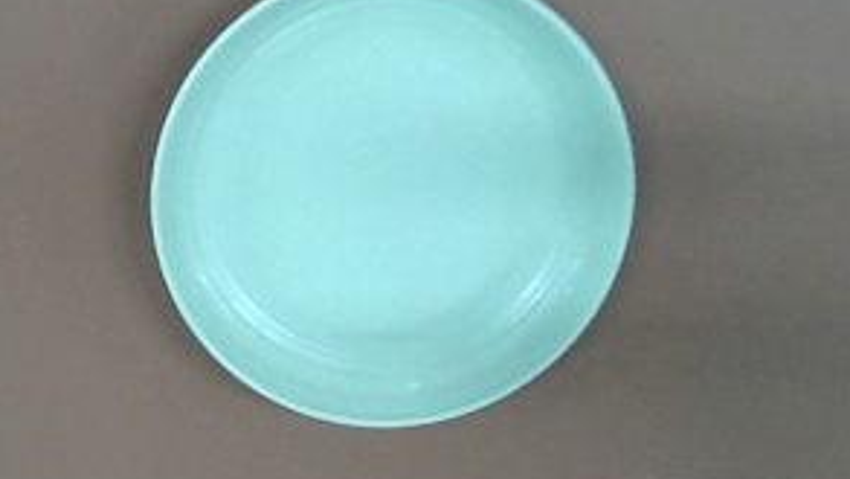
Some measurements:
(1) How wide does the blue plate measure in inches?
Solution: 7.8 inches
